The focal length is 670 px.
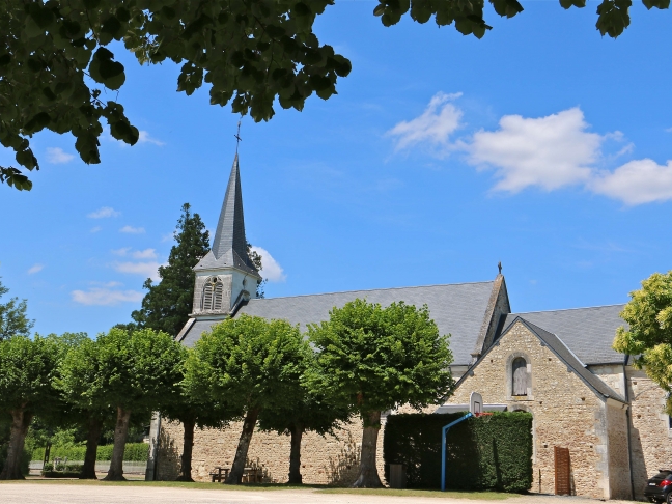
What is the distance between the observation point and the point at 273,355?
27.8m

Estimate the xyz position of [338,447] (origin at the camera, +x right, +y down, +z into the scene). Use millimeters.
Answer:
(130, 9803, 33750)

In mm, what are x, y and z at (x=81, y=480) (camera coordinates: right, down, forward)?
(-10236, 9195, 27158)

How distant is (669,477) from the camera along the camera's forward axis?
22.4 metres

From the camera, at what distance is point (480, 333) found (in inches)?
1300

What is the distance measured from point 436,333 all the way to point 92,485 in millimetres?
13558

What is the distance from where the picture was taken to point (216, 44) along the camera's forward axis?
4.14m

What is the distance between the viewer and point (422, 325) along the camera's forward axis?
2608cm

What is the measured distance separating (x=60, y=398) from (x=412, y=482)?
56.7ft

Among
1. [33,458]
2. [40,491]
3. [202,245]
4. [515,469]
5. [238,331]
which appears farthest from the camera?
[202,245]

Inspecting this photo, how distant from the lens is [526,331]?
28.4 m

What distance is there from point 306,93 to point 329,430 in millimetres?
28884

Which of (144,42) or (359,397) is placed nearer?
(144,42)

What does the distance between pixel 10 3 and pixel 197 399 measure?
88.2 feet

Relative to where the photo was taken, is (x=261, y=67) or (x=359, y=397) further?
(x=359, y=397)

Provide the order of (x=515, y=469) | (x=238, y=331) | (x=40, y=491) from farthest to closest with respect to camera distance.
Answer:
(x=238, y=331)
(x=515, y=469)
(x=40, y=491)

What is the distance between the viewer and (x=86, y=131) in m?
4.75

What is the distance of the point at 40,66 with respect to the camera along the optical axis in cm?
437

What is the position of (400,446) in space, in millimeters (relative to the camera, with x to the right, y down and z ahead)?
(2587, 7760, 26836)

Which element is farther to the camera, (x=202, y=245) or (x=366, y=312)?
(x=202, y=245)

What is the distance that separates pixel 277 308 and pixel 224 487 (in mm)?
18277

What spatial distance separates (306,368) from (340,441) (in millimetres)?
8022

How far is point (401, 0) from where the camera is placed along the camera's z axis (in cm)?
398
